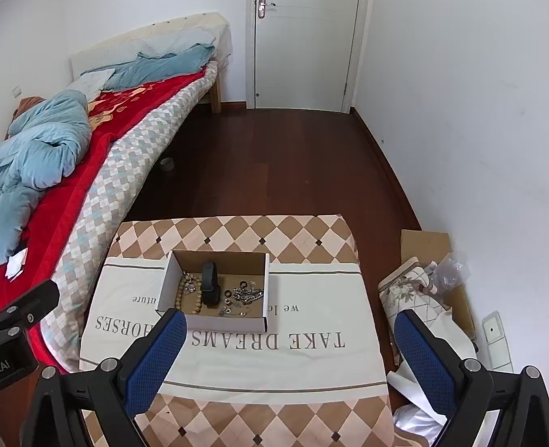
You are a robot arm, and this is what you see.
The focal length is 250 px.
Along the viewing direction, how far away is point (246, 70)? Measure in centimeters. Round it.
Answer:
185 centimeters
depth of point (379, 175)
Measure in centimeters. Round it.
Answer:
149 centimeters
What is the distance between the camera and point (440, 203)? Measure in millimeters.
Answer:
909 millimeters
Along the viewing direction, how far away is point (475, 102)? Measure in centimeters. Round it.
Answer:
61 centimeters
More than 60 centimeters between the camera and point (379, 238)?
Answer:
Yes
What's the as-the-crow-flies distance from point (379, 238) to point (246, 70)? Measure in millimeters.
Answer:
1728 millimeters
